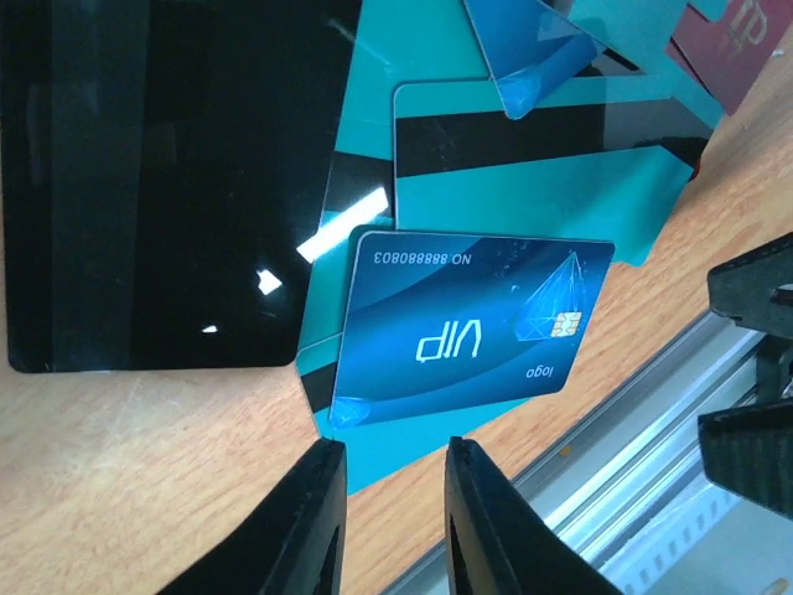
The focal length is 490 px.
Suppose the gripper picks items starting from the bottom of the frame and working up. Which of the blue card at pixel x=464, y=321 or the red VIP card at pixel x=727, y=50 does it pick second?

the red VIP card

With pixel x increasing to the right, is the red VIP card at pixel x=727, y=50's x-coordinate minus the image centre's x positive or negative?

positive

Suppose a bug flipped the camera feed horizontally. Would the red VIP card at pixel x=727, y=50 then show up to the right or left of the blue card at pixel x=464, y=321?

left

